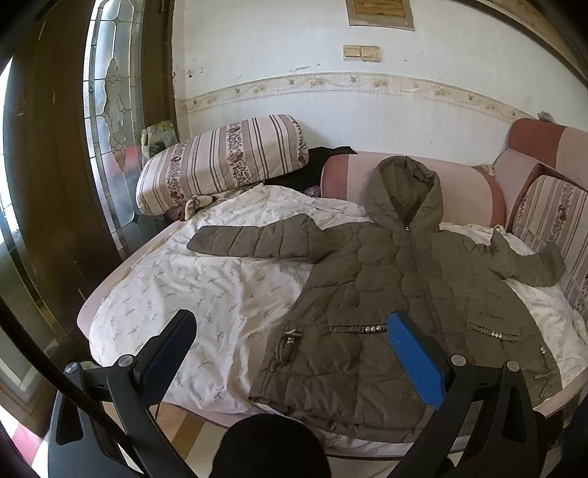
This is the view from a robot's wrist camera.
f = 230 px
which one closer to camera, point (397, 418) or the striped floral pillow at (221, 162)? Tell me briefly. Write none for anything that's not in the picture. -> point (397, 418)
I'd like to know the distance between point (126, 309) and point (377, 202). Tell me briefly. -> approx 75.5 cm
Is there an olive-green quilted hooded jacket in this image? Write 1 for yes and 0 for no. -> 1
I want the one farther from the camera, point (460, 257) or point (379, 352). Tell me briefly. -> Farther: point (460, 257)
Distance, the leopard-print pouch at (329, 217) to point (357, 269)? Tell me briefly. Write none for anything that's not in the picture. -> none
